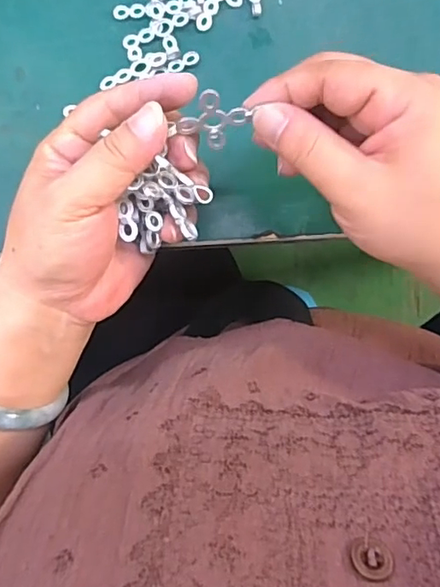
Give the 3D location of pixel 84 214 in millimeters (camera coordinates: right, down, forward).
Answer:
(-56, -34, 210)

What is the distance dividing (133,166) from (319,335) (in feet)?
0.48

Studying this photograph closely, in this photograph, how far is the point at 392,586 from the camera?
0.17 meters

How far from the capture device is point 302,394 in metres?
0.25

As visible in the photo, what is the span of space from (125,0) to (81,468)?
264mm

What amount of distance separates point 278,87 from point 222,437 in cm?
14.2

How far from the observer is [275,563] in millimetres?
174

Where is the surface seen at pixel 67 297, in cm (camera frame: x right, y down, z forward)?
(-6.8, 0.0, 23.2)

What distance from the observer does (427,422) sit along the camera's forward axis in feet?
0.70

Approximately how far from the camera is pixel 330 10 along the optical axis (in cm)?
30.7

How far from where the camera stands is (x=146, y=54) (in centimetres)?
30.0

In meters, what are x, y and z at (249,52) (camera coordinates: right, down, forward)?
(0.017, -0.147, 0.305)

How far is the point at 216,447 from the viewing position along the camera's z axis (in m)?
0.21

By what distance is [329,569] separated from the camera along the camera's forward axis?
175mm

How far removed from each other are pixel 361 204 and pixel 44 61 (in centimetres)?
22.3

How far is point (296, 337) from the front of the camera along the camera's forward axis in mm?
289
